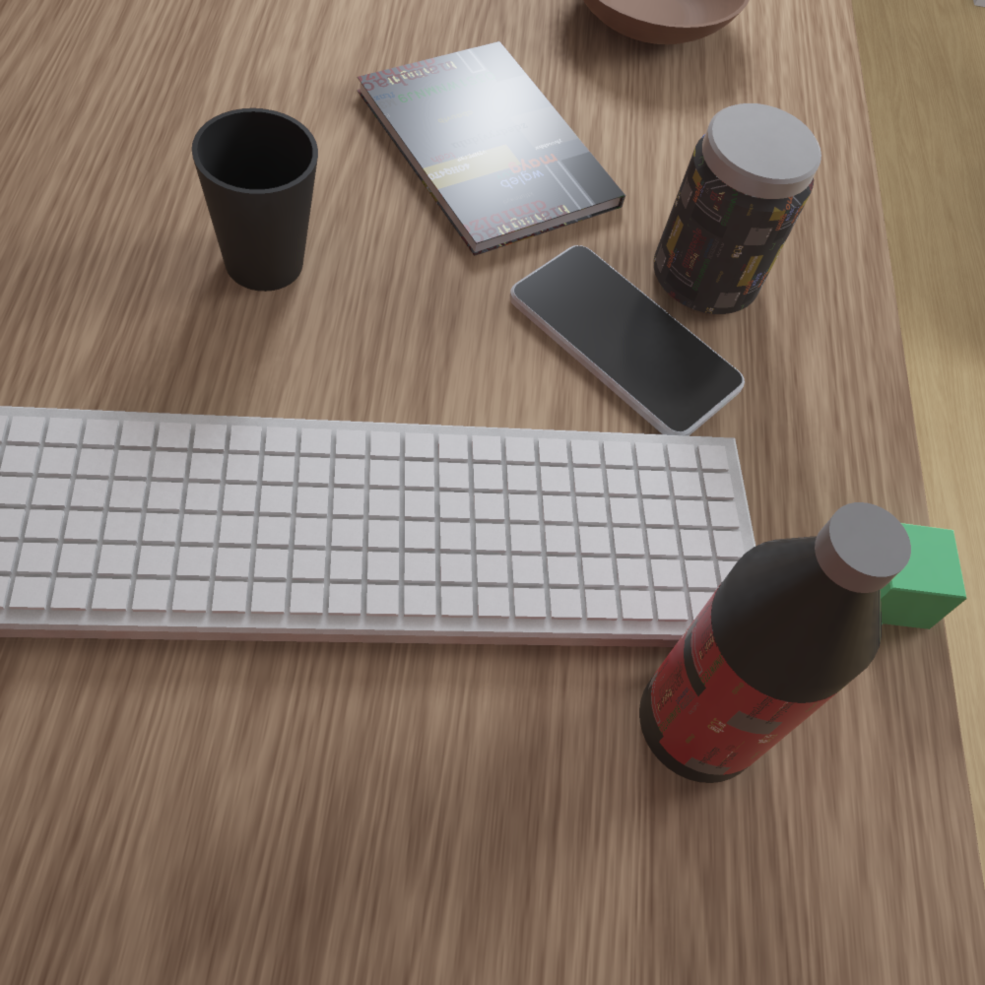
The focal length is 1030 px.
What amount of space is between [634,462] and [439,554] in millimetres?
130

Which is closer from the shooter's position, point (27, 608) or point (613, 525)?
point (27, 608)

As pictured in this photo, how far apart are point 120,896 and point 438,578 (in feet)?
0.682

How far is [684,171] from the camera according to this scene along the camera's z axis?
29.53 inches

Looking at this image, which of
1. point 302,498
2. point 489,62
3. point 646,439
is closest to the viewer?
point 302,498

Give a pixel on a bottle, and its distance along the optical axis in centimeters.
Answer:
[773,644], 39.6 centimeters

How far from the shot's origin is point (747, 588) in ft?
1.332

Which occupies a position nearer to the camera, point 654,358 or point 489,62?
point 654,358

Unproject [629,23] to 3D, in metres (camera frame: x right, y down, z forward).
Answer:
(0.103, -0.353, 0.776)

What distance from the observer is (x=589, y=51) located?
0.808m

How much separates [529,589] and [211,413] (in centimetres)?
21.0

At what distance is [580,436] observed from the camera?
598 mm

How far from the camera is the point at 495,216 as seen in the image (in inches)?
26.93

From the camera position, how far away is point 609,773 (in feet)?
1.680

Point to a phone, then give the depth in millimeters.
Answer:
(627, 341), 648 millimeters

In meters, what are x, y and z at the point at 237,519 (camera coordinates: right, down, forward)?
(-0.133, 0.014, 0.538)

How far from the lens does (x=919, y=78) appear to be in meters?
2.126

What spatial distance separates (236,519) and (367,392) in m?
0.120

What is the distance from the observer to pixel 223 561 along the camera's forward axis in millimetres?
524
